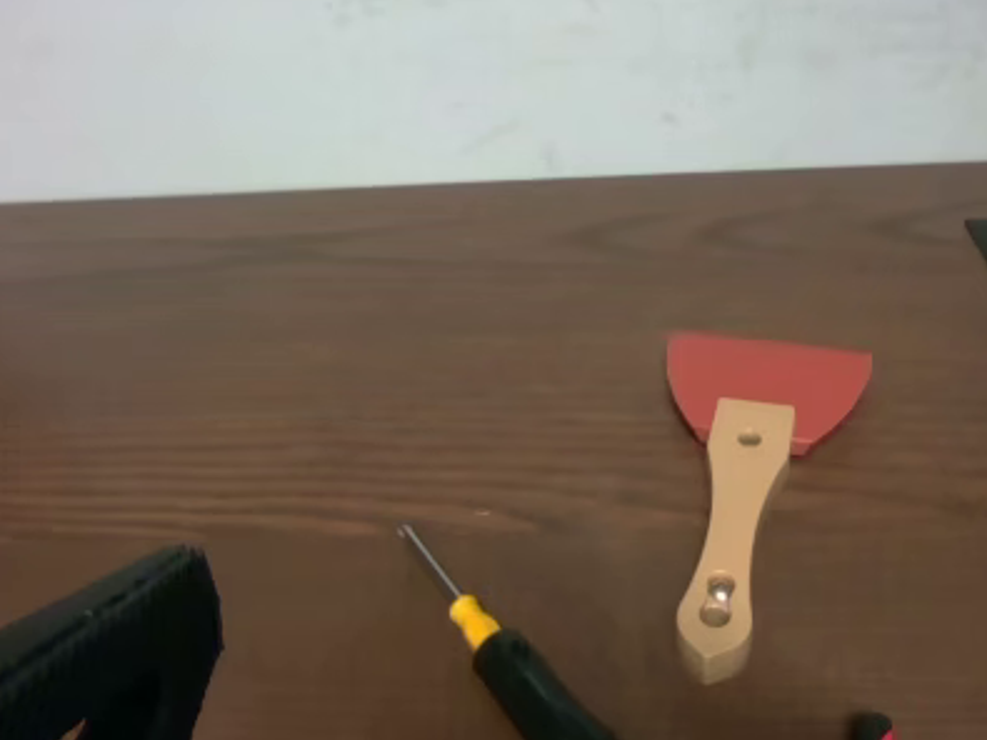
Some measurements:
Operator: If a scanner read the photo column by column starting from the left, which would it reach first: the scraper @ (743,486) or the screwdriver @ (513,661)?
Robot: the screwdriver
Operator: Which is nearer to bumping into the top border of the picture: the screwdriver @ (513,661) or the scraper @ (743,486)?
Robot: the scraper
Operator: Starting above the screwdriver @ (513,661), does the gripper need to move right in the image to reach the scraper @ (743,486)?
Robot: yes
